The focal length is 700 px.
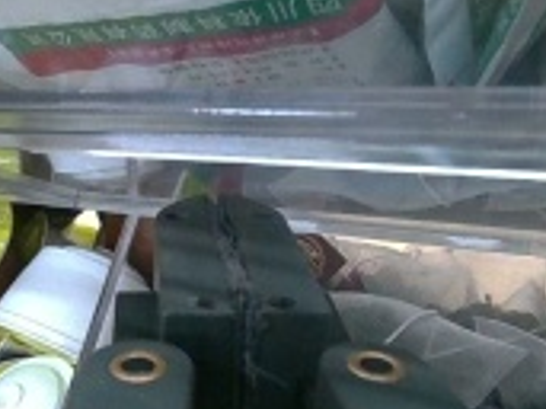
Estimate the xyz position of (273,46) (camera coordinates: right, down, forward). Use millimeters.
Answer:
(0, -23, 101)

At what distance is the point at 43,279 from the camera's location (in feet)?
0.595

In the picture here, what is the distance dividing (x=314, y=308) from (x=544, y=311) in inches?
4.86

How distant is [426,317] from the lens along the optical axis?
170 millimetres

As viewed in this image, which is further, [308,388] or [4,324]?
[4,324]

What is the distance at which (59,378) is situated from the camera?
18.2 centimetres

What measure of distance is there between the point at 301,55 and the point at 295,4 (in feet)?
0.052

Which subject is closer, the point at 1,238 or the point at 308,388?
the point at 308,388

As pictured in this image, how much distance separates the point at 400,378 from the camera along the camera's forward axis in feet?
0.234

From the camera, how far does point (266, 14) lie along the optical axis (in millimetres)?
92

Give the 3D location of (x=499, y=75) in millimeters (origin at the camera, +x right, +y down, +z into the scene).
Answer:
(33, -19, 111)

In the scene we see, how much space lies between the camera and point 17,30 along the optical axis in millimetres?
104

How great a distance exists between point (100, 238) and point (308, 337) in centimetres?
13.5

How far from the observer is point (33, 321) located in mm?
173

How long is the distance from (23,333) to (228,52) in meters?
0.104

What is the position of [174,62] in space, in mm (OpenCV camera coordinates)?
(-16, -22, 108)

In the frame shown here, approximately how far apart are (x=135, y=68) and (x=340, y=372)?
62 millimetres

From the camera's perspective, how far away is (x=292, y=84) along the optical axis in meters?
0.117

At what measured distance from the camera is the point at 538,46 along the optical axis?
0.106m

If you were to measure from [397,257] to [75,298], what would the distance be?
8.8cm
